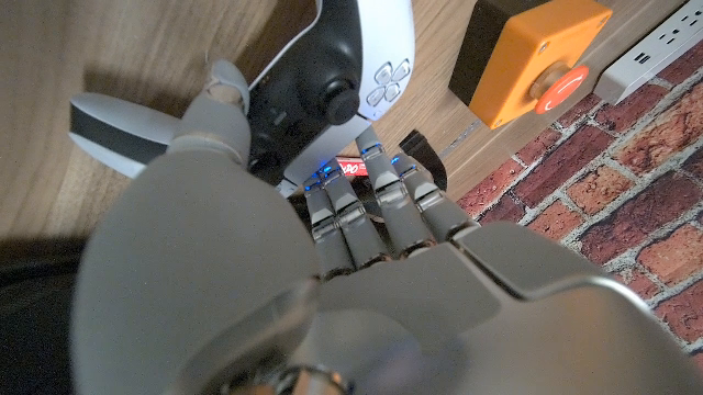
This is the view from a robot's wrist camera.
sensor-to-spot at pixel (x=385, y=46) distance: 10.0 cm.
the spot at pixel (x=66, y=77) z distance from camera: 11.4 cm.
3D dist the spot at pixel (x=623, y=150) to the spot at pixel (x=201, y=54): 68.2 cm.
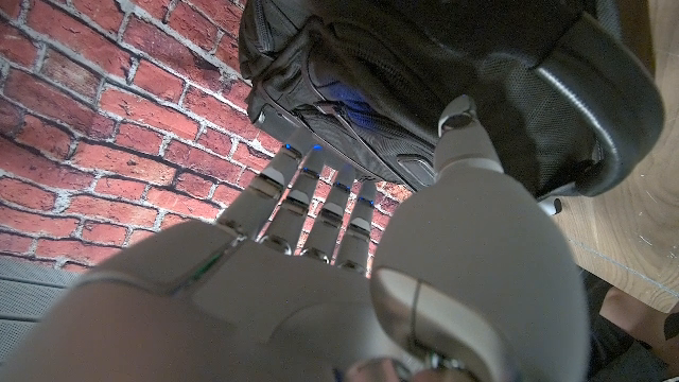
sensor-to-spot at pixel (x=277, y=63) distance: 24.7 cm.
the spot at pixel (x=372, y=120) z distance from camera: 16.7 cm.
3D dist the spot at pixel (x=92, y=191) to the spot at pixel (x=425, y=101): 79.5 cm.
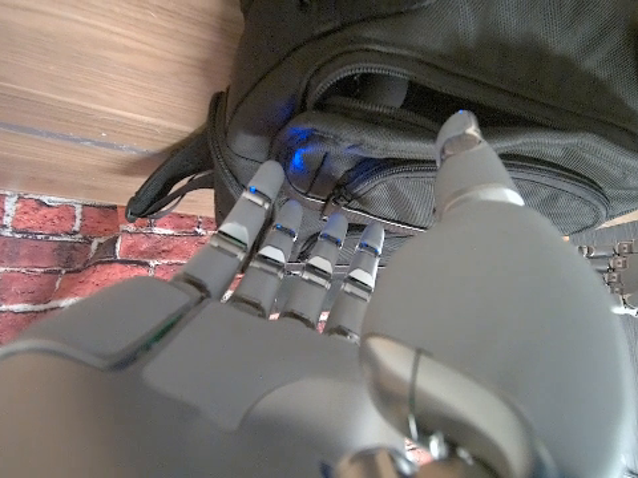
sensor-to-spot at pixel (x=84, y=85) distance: 31.8 cm.
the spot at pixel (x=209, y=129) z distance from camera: 25.1 cm.
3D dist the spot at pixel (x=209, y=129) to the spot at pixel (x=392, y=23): 17.1 cm.
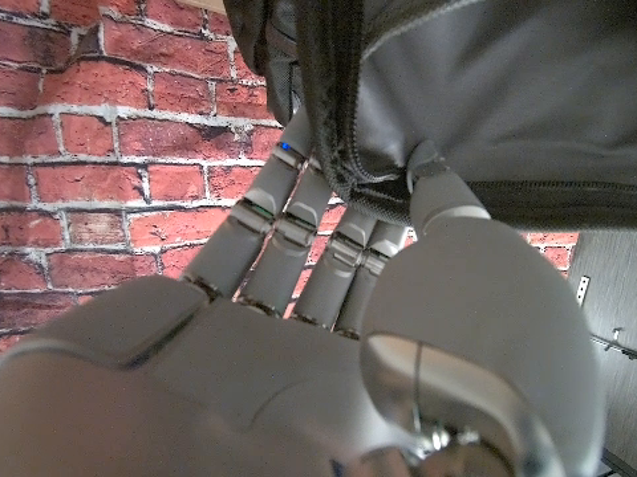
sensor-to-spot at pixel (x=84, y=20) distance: 53.1 cm.
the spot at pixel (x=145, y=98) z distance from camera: 51.3 cm.
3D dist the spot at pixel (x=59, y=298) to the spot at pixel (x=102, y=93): 33.6 cm.
